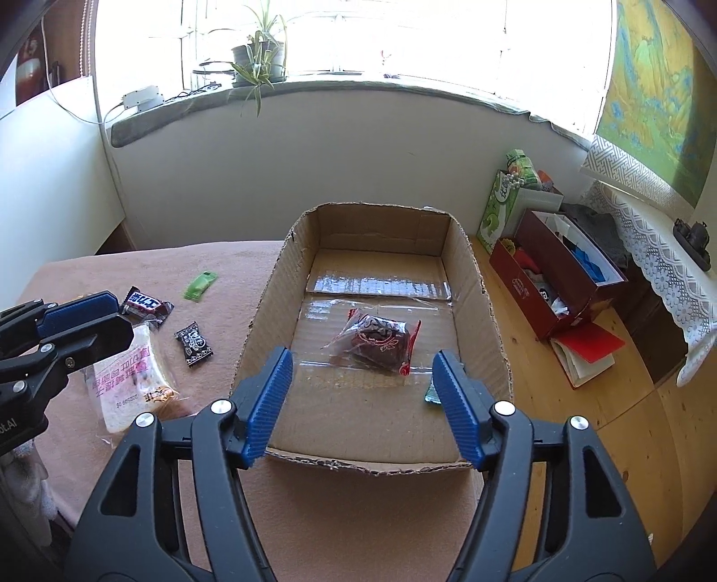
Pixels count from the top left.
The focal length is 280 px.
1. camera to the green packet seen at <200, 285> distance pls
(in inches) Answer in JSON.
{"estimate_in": 11.2}
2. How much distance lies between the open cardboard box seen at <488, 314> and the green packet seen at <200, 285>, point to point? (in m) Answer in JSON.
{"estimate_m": 0.299}
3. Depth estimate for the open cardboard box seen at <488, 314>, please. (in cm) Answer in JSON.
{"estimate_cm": 19.7}
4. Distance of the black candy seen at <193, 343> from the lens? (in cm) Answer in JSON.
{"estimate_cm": 22.6}
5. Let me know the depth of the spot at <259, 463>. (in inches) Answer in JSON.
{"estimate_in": 6.4}
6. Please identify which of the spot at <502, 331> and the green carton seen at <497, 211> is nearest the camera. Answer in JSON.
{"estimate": "spot at <502, 331>"}
